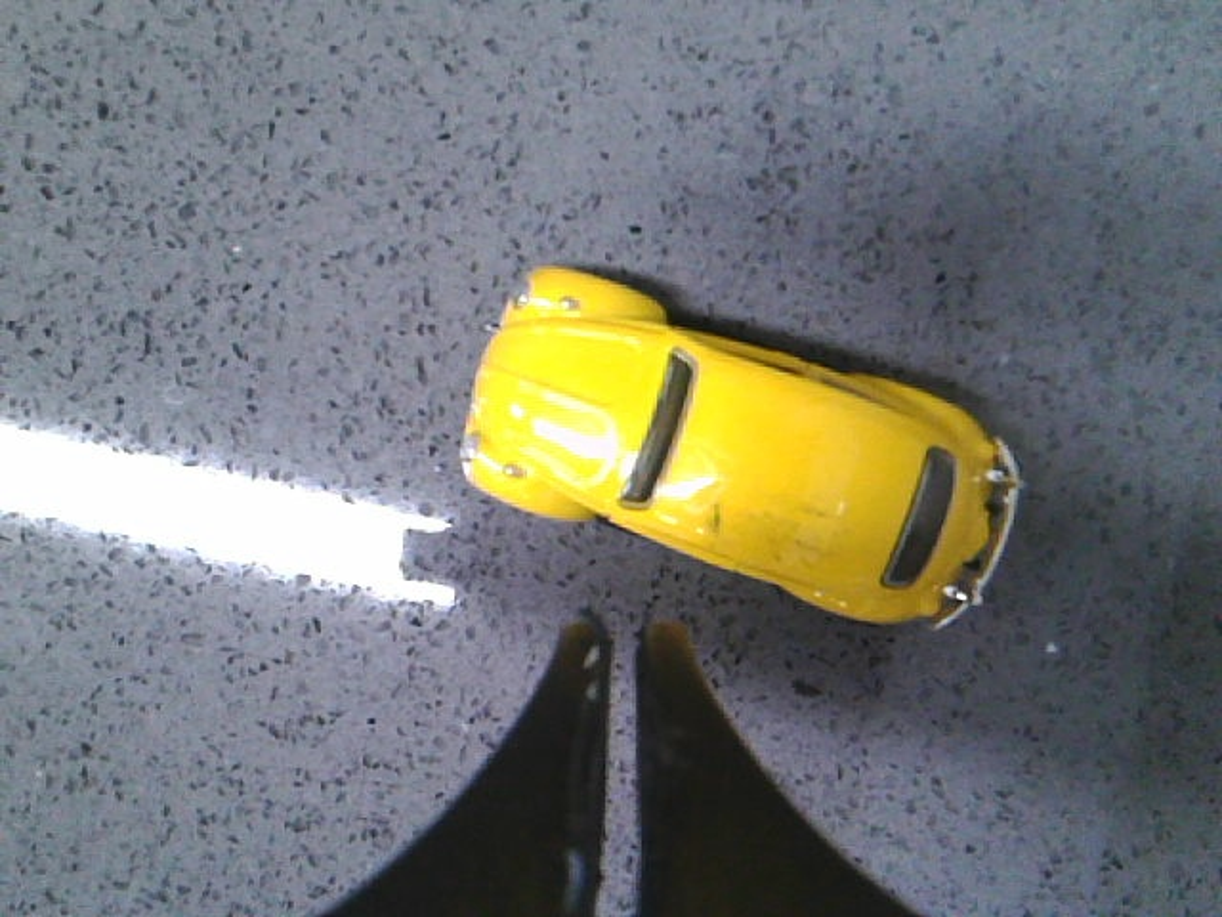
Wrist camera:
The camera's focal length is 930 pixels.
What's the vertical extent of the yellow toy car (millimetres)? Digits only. 40
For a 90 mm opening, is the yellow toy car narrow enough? Yes
